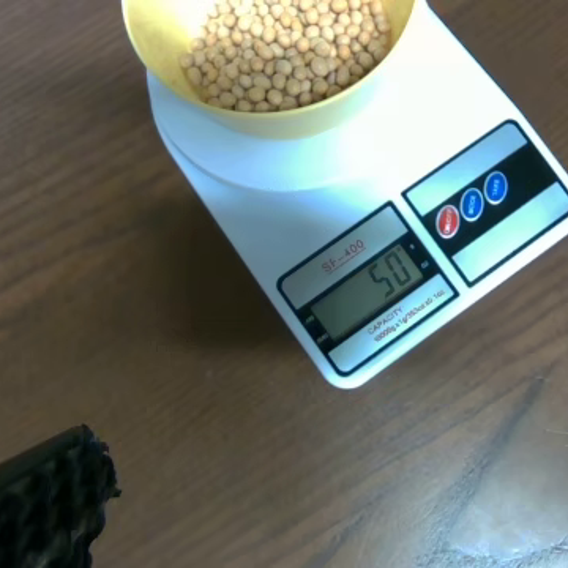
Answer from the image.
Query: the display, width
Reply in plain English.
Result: The width across the display works out to 2.0 cm.
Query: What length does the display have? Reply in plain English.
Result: The span of the display along its longest direction is 5.1 cm.
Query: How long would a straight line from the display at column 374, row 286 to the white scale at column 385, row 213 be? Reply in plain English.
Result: The distance separating the display at column 374, row 286 and the white scale at column 385, row 213 is roughly 3.5 cm.
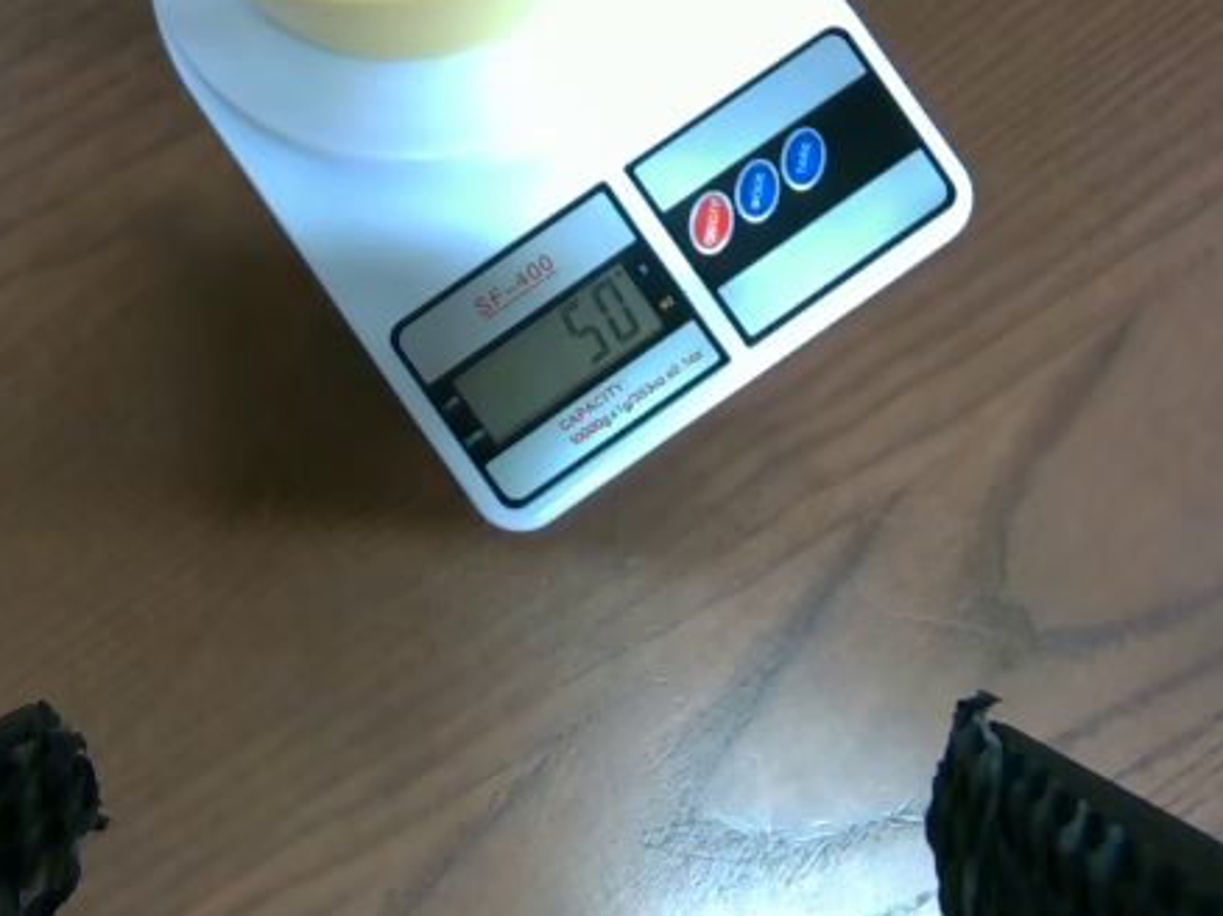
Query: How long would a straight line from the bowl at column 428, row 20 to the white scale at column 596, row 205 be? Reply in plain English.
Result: The distance separating the bowl at column 428, row 20 and the white scale at column 596, row 205 is roughly 6.2 cm.
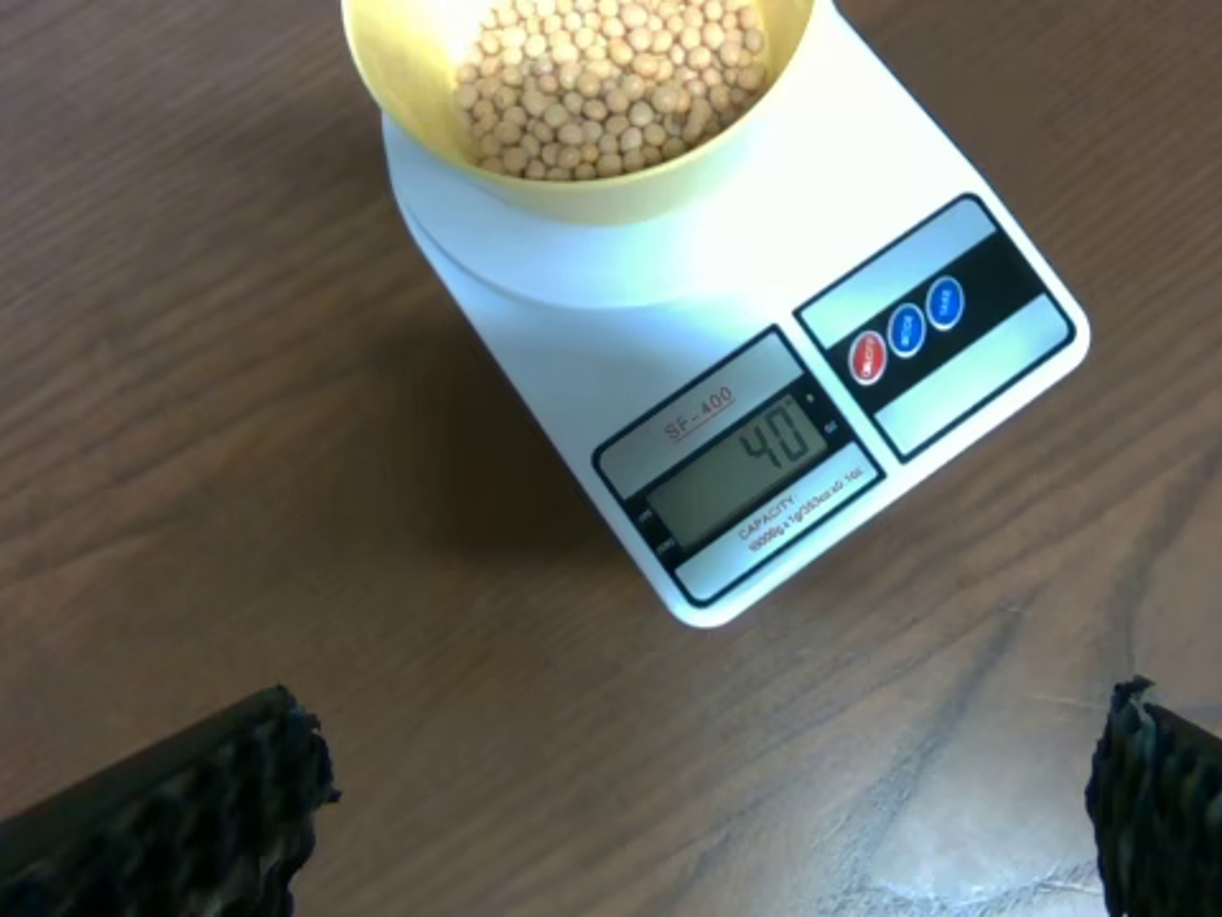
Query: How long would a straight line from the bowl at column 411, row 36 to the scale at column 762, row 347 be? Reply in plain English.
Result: The distance separating the bowl at column 411, row 36 and the scale at column 762, row 347 is roughly 12.4 cm.
